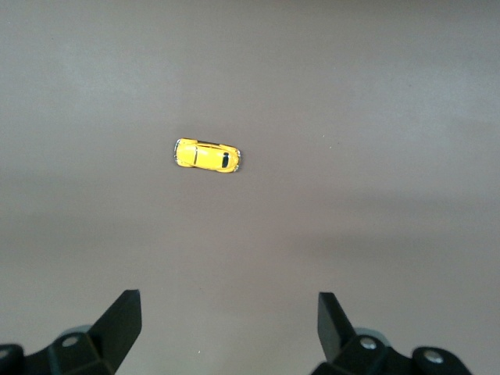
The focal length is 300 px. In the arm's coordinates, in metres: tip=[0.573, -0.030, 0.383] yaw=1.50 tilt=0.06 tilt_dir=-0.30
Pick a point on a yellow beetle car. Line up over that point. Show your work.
Yellow beetle car: at (191, 152)
Going straight down, the gripper lands at: (246, 184)
Offset right in the picture: about -0.089 m
Offset up in the picture: about 0.059 m
Picture right, in the arm's axes = (cos(yaw), sin(yaw)) = (cos(1.50), sin(1.50)) = (0.071, 0.997)
Picture up, in the arm's axes = (-sin(yaw), cos(yaw)) = (-0.997, 0.071)
Move = offset right * picture right + offset up * picture up = -0.089 * (0.071, 0.997) + 0.059 * (-0.997, 0.071) = (-0.065, -0.085) m
Target = tip + move = (0.573, -0.030) + (-0.065, -0.085) = (0.508, -0.115) m
Distance to move = sqrt((-0.065)^2 + (-0.085)^2) = 0.107 m
Lined up before the move (within 0.02 m)? 0.107 >= 0.02, so no
